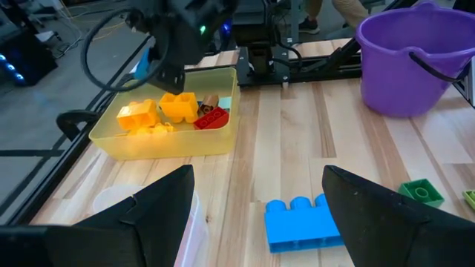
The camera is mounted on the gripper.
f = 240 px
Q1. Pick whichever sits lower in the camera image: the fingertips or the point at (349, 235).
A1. In the camera image, the point at (349, 235) appears lower than the fingertips.

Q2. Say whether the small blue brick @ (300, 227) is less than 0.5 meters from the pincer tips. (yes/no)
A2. Yes.

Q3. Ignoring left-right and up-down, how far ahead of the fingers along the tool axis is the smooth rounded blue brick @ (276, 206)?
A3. 6.3 inches along the approach axis.

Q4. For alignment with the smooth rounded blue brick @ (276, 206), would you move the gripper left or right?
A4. It's right for the smooth rounded blue brick @ (276, 206).

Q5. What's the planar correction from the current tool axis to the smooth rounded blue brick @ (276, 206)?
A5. The alignment correction needed for the smooth rounded blue brick @ (276, 206) in the gripper's frame is 1.5 inches right and 5.3 inches down.

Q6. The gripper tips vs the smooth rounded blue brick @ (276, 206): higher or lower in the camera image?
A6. In the camera image, the gripper tips appear higher than the smooth rounded blue brick @ (276, 206).

